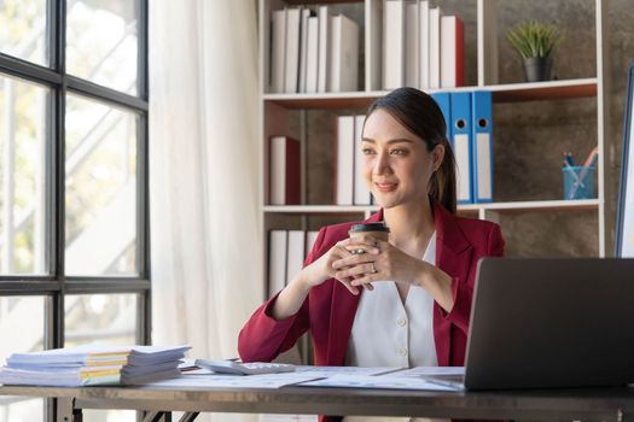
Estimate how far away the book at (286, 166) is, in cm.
364.3
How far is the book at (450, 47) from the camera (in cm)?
348.2
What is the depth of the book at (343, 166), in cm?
357.0
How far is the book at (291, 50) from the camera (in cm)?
363.9
